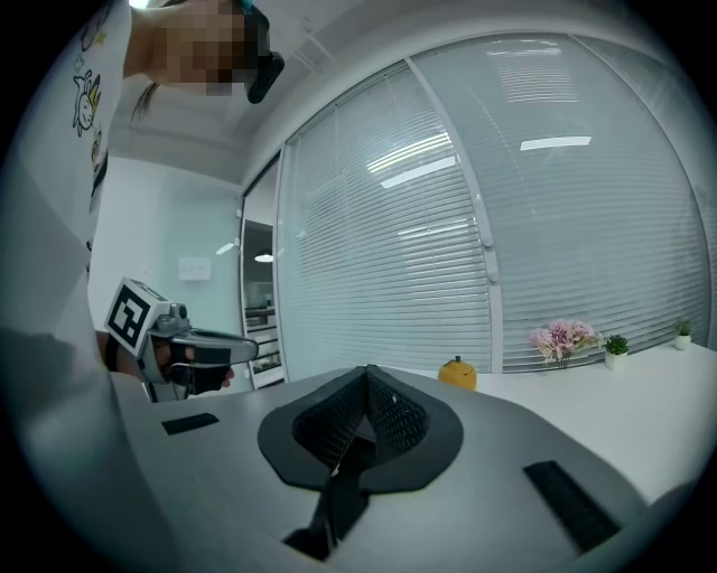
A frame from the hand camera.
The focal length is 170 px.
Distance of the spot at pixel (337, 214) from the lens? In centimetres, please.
Roughly 75.2 centimetres from the viewpoint.
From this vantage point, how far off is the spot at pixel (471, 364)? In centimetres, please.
Roughly 42.8 centimetres.
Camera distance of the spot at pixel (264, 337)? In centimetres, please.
Depth: 194.3 centimetres.
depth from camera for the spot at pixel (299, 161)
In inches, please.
Depth: 39.2 inches.
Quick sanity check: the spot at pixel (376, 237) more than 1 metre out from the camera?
no
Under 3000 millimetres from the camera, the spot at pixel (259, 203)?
yes
